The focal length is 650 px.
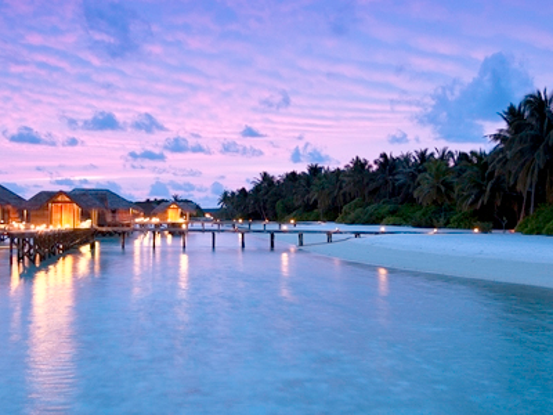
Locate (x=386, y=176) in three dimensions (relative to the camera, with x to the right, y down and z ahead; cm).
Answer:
(1166, -330, 6820)

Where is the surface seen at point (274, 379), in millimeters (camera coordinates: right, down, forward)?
(-26, 2339, 8776)

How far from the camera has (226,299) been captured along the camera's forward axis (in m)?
17.0

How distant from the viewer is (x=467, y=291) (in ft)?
60.1

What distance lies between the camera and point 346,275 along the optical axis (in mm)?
23139

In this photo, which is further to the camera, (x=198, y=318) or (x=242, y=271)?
(x=242, y=271)

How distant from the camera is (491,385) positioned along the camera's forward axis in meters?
8.46

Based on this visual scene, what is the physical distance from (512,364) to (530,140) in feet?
98.2

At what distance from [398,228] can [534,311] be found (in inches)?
1460

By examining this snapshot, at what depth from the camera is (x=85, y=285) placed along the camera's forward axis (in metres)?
20.3

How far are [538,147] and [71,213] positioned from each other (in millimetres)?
29731

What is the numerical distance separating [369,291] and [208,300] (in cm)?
481

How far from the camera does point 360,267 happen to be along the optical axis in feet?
87.3

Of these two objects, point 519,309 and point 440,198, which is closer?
point 519,309

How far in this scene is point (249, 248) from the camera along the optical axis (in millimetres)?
41797

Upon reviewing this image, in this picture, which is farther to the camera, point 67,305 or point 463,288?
point 463,288

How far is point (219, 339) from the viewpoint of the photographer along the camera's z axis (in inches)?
455

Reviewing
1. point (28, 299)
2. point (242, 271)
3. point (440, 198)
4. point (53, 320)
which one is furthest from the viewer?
point (440, 198)

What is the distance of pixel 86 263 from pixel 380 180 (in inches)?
1735

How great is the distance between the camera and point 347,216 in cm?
6910

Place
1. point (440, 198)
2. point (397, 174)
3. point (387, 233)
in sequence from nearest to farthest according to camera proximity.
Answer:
point (387, 233), point (440, 198), point (397, 174)

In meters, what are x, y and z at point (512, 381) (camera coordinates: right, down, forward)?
(3.19, 2.35, 8.67)

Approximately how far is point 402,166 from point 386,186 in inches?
117
